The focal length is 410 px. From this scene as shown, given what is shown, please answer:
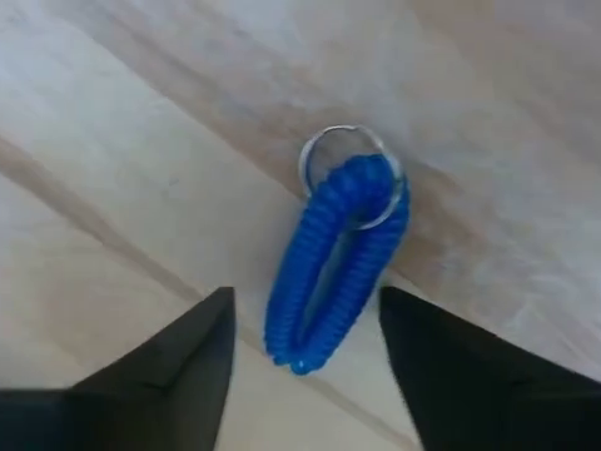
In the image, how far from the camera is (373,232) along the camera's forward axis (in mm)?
95

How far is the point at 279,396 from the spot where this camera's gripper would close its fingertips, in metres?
0.041

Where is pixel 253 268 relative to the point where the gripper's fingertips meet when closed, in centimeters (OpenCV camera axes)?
(-1.4, -0.8, 0.1)

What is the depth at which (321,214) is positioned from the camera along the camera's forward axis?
0.092 metres

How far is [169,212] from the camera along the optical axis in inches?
4.17

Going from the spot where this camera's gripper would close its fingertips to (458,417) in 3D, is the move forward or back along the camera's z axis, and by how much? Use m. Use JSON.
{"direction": "back", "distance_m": 0.038}

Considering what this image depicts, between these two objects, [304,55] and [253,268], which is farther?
[253,268]

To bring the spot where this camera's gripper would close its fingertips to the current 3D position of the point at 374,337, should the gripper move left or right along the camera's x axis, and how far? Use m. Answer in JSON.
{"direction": "right", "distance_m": 0.020}

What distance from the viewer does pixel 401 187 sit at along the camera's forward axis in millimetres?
93

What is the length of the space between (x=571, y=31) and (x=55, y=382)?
17.8 cm

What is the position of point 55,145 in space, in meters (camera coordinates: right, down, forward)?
(-0.064, -0.021, 0.101)

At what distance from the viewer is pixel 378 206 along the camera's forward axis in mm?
92

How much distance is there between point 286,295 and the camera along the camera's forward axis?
10.2 centimetres

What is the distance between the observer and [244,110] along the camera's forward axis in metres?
0.094

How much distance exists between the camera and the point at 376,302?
11.2 centimetres

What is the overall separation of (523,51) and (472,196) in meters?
0.031

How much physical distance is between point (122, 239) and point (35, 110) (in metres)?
0.040

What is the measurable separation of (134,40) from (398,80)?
59mm

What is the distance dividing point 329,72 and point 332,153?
18mm

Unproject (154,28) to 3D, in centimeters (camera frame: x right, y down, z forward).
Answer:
(-3.3, -4.4, 8.8)

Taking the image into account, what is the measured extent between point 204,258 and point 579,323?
0.326 ft

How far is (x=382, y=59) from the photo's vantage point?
0.286ft

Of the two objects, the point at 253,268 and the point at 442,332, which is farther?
the point at 253,268

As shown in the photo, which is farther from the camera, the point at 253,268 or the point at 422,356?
the point at 253,268

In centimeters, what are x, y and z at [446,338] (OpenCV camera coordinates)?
(2.6, 2.1, 7.6)
